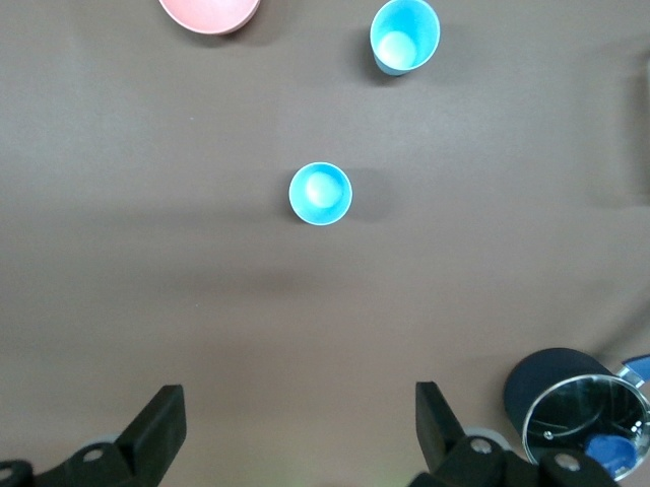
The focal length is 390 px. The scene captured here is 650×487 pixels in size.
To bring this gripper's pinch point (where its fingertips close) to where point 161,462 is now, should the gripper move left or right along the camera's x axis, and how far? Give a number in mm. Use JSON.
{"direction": "left", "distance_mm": 44}

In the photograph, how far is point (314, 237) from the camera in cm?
57.5

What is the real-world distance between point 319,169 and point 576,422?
1.669 ft

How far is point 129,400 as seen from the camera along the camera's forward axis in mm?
651

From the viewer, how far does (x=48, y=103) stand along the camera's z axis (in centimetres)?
55.5

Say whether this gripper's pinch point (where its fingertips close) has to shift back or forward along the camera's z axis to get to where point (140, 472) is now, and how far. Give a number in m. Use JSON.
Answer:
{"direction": "back", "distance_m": 0.049}

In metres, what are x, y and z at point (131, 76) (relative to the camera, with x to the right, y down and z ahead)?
(-0.272, -0.234, 0.541)

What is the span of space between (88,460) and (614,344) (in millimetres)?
694

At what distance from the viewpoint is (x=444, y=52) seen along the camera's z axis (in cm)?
51.2

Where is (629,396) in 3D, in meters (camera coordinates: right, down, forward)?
(0.401, 0.201, 0.517)

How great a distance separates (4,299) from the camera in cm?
62.4

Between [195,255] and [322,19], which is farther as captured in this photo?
[195,255]

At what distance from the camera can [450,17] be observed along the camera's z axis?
1.649 ft

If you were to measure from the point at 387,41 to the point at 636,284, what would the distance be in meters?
0.49

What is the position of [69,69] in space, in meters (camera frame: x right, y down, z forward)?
(-0.360, -0.246, 0.543)

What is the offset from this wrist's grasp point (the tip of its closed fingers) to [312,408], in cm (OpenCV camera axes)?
(-1.4, 20.5, 47.0)

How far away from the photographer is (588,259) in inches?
21.93

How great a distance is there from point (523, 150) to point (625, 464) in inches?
16.68

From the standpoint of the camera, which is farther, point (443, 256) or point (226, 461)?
point (226, 461)

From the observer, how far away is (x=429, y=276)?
576 mm

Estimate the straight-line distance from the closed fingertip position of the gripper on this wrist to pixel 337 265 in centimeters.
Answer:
41.9

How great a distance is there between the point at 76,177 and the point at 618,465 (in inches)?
32.90

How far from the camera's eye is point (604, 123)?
518 millimetres

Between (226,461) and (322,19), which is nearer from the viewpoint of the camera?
(322,19)

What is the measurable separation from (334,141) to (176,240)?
27.7 cm
